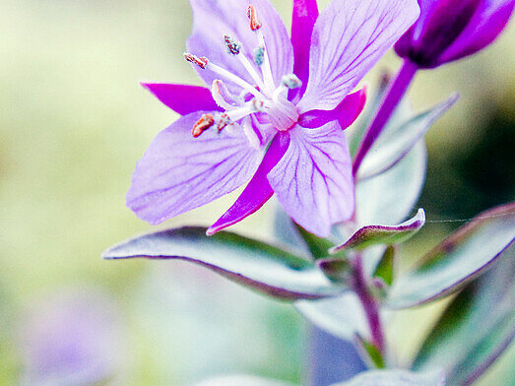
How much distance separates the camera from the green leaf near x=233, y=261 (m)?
0.17
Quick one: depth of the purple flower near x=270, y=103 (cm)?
16
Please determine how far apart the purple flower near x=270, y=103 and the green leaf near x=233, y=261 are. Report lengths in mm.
22
